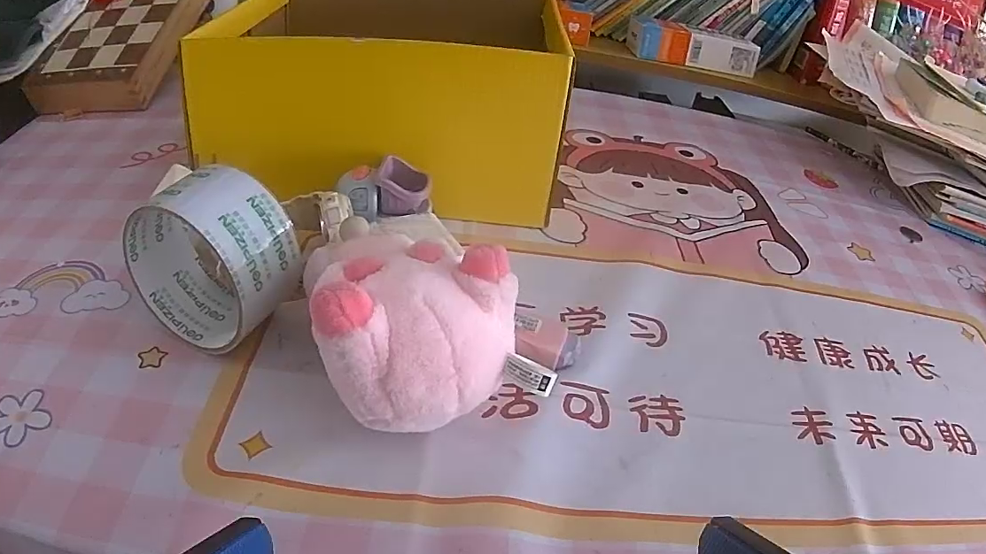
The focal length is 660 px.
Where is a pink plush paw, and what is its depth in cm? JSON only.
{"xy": [416, 331], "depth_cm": 24.6}
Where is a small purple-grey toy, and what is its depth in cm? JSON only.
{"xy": [385, 189], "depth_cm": 37.2}
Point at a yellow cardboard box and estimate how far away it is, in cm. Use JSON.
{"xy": [376, 110], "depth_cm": 37.2}
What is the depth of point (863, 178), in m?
0.596
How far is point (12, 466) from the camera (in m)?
0.245
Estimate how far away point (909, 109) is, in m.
0.503
